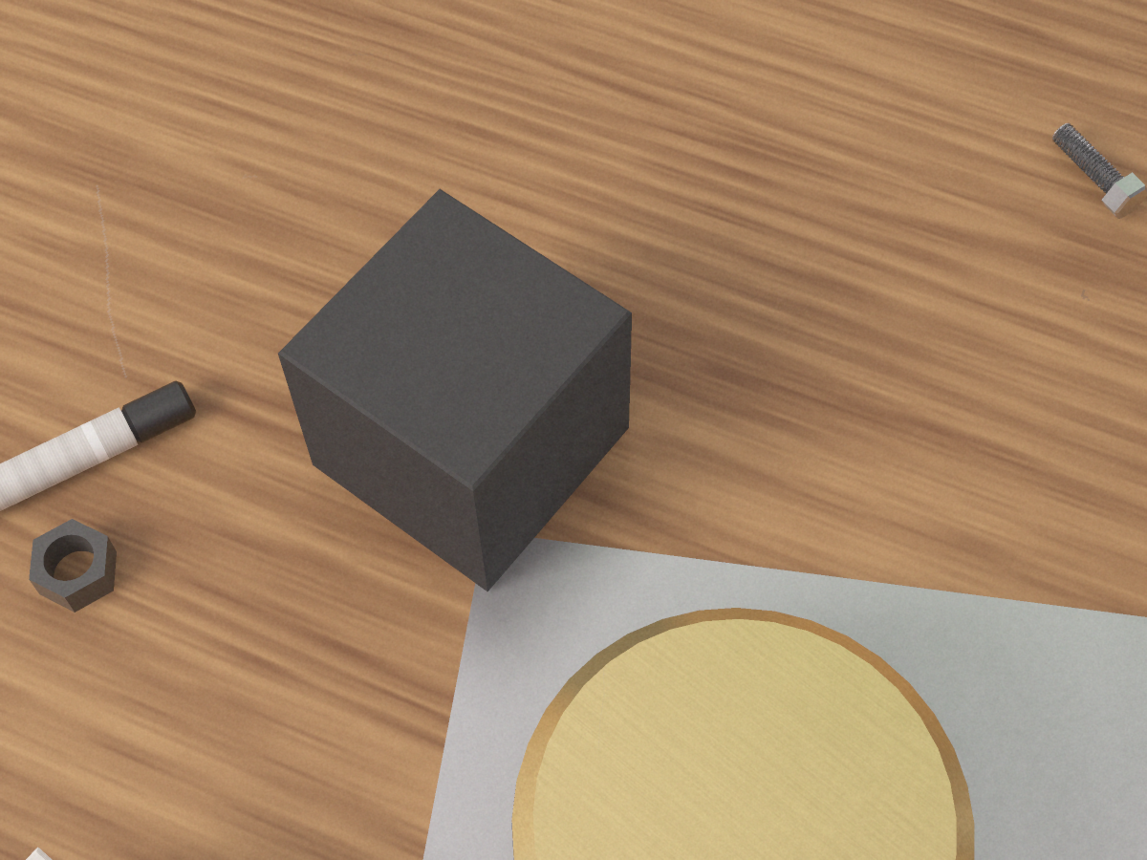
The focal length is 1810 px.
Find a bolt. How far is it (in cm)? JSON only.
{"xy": [1101, 172], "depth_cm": 43.1}
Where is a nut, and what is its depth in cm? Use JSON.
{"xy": [64, 546], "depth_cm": 39.2}
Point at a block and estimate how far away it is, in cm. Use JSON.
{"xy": [462, 386], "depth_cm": 35.5}
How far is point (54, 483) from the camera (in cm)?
40.0
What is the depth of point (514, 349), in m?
0.358
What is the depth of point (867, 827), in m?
0.328
